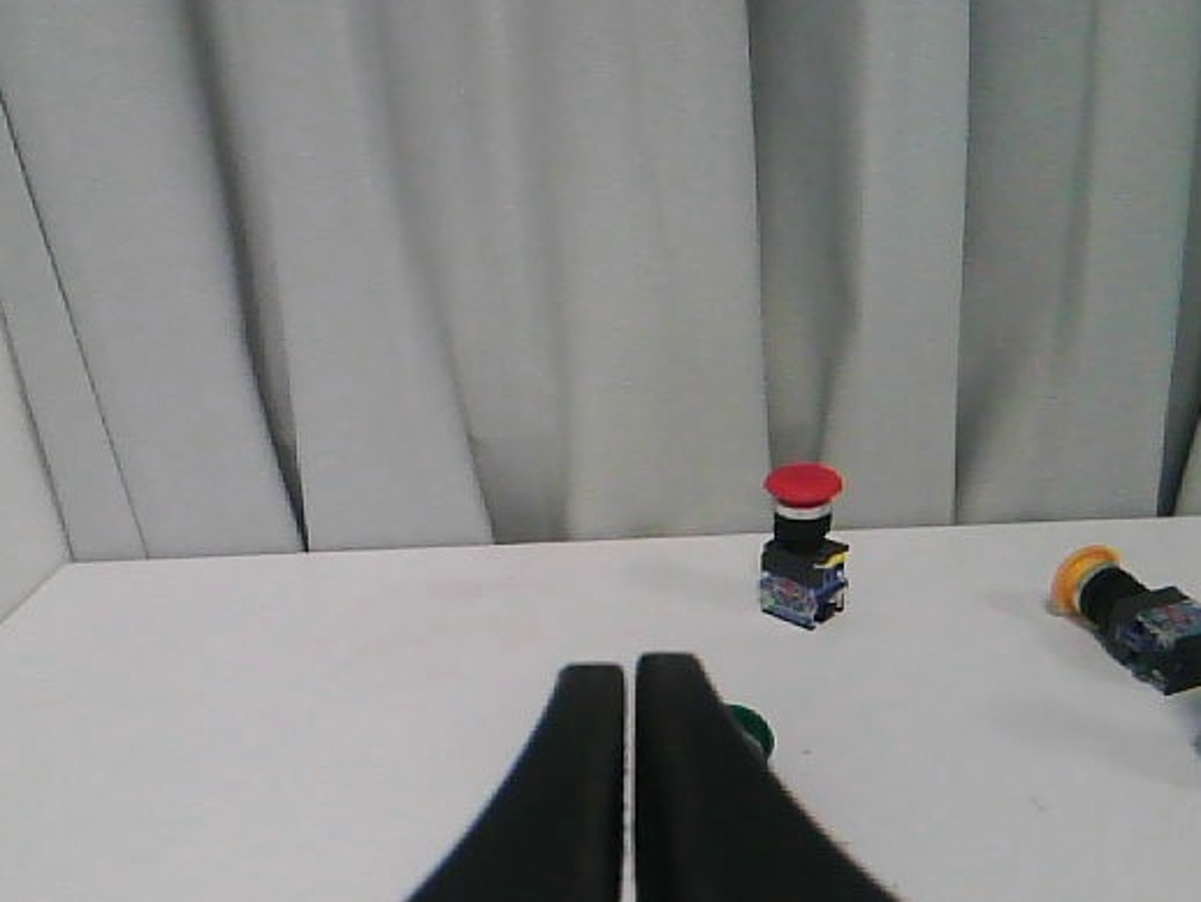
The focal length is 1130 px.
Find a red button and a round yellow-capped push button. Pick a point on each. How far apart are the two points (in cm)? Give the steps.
Red button: at (801, 483), depth: about 56.9 cm
Round yellow-capped push button: at (1083, 562), depth: about 56.5 cm
Offset across the image: about 14.4 cm
Depth offset = 56.9 - 56.5 = 0.4 cm
Total distance = sqrt(offset across the image^2 + depth offset^2) = sqrt(14.4^2 + 0.4^2) = 14.4 cm
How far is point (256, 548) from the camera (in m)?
0.709
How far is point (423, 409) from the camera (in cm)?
66.4
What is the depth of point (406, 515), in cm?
69.6
